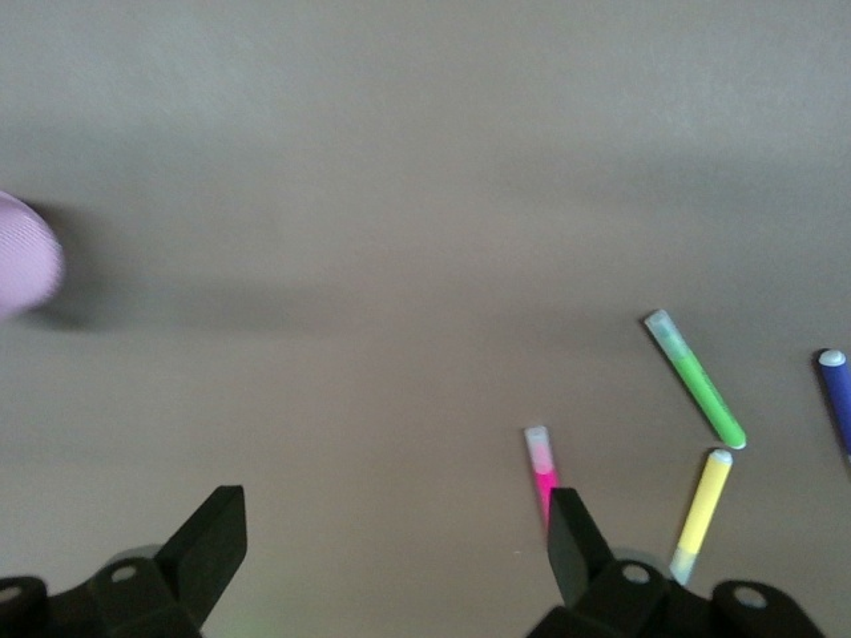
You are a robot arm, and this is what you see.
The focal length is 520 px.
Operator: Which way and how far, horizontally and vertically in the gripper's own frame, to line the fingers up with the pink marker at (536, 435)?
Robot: The alignment correction needed for the pink marker at (536, 435) in the gripper's own frame is 9.1 centimetres to the right and 4.2 centimetres down.
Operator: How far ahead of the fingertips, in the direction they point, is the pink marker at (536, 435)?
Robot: It's 22.5 centimetres.
